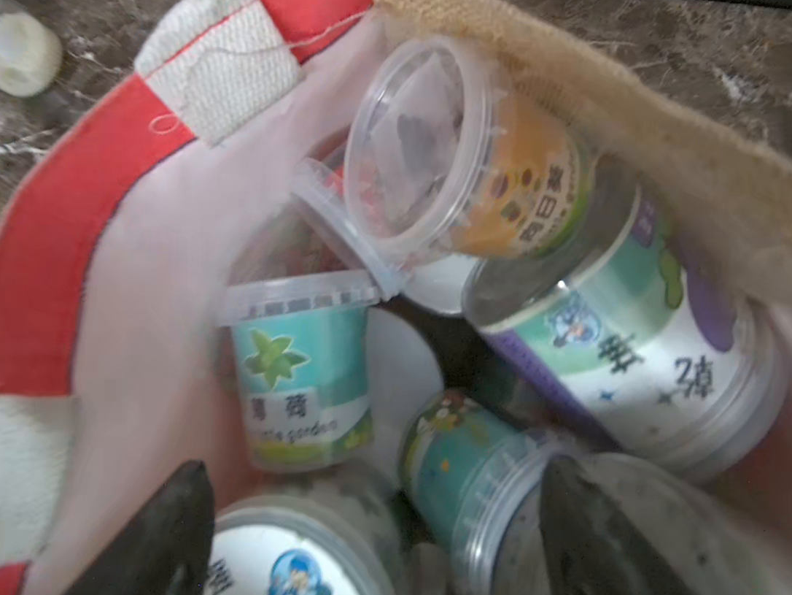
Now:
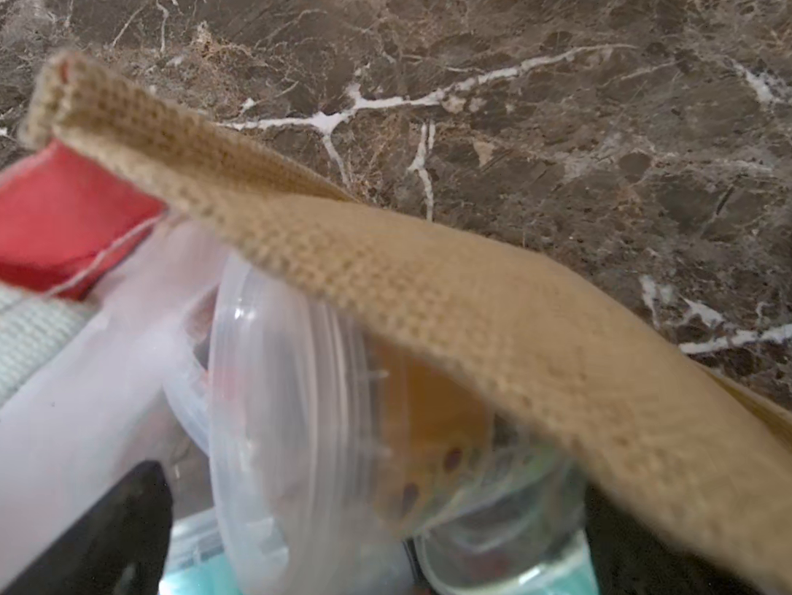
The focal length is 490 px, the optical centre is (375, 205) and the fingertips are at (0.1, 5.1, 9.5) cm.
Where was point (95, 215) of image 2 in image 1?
out of view
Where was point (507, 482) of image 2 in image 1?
[547, 228]
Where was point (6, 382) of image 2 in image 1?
[240, 117]
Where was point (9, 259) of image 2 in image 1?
[284, 16]
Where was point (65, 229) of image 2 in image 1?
[318, 5]
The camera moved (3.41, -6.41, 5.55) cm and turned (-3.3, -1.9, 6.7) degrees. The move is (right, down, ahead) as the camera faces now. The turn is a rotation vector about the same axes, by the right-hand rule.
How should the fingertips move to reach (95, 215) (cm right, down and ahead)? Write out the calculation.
Same point in image 1: out of view, so can't triangulate
Depth: about 8.5 cm
Right of the camera = (x - centre x) * depth / focal length = (95 - 375) * 8.5 / 490 = -4.9 cm
Down from the camera = (y - centre y) * depth / focal length = (215 - 205) * 8.5 / 490 = 0.2 cm
From the fingertips = (right, down, depth) - fingertips = (-4.9, 0.2, 8.5) - (0.1, 5.1, 9.5) = (-5.0, -4.9, -1.0) cm
Between the fingers? no
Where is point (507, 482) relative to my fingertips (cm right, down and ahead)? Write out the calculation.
Same point in image 1: (547, 228)
Lens distortion: small
With the camera's turn undone = (547, 228) rotated by (3.3, 1.9, -6.7) degrees = (565, 179)
Shift in y = 179 - 482 = -303 px
Pixels from centre = 179 - 205 = -26 px
Depth = (focal length * move down - pixels from centre * move ahead) / shift = (490 * (-6.41) - (-26) * 5.55) / (-303) = (-3140.9 - (-144.3)) / (-303) = -2996.6 / (-303) = 9.9 cm
Right of the camera: about 2.7 cm
Down from the camera: about 5.2 cm
From the fingertips = (right, down, depth) - fingertips = (2.7, 5.2, 9.9) - (0.1, 5.1, 9.5) = (2.6, 0.1, 0.4) cm
Between the fingers? maybe
